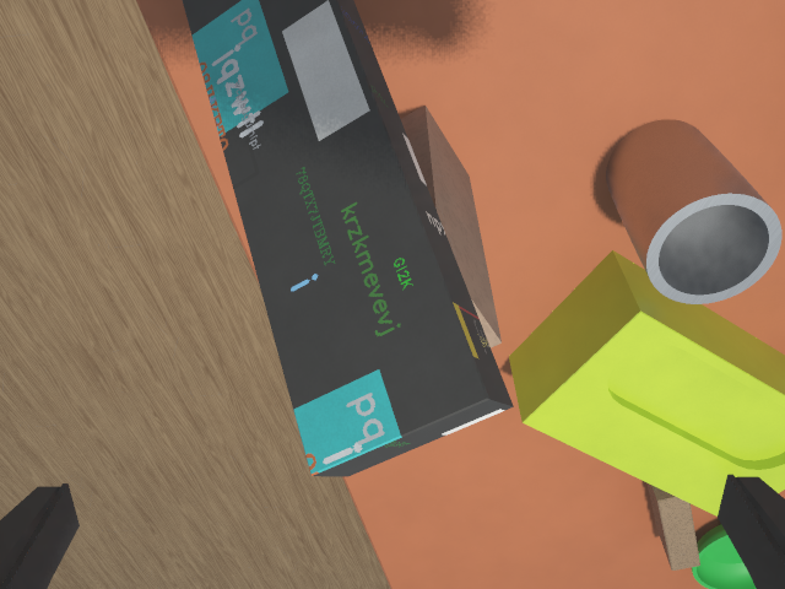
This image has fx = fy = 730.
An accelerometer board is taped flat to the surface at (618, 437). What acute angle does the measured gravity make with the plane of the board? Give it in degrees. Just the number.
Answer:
90
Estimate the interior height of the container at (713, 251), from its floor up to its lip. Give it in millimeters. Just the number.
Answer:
71
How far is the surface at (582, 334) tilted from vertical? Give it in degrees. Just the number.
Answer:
0
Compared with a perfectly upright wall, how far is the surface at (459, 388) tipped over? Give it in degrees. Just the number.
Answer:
35
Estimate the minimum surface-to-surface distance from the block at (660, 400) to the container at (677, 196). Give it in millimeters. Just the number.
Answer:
24
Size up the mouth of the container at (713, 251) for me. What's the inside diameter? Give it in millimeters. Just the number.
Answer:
44
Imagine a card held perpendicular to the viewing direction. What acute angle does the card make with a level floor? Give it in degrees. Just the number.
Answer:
36
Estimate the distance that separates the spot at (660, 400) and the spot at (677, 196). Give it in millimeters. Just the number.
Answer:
140
